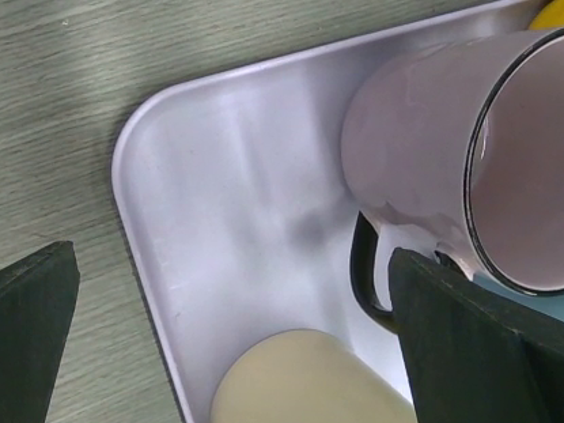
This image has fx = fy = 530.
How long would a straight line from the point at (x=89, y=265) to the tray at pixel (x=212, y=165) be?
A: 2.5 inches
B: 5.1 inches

A: 2.5 inches

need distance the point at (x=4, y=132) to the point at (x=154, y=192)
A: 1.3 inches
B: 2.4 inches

B: 2.4 inches

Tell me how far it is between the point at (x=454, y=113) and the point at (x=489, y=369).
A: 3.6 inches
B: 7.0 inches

A: 3.6 inches

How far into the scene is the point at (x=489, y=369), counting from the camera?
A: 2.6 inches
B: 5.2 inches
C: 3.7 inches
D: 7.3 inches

C: 3.7 inches

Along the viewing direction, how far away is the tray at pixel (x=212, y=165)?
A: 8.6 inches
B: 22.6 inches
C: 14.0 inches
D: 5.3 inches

A: 8.6 inches

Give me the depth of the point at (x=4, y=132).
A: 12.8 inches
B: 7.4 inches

B: 7.4 inches

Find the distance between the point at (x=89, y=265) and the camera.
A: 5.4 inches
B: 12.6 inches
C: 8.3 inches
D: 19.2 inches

C: 8.3 inches

